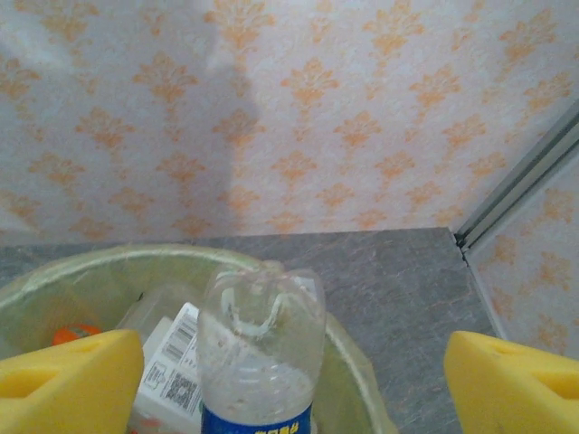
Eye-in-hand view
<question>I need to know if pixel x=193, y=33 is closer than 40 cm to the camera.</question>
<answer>Yes</answer>
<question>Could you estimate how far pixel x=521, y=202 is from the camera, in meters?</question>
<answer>0.538</answer>
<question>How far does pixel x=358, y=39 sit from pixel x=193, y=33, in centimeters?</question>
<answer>15.2</answer>
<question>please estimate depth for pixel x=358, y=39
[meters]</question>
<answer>0.332</answer>
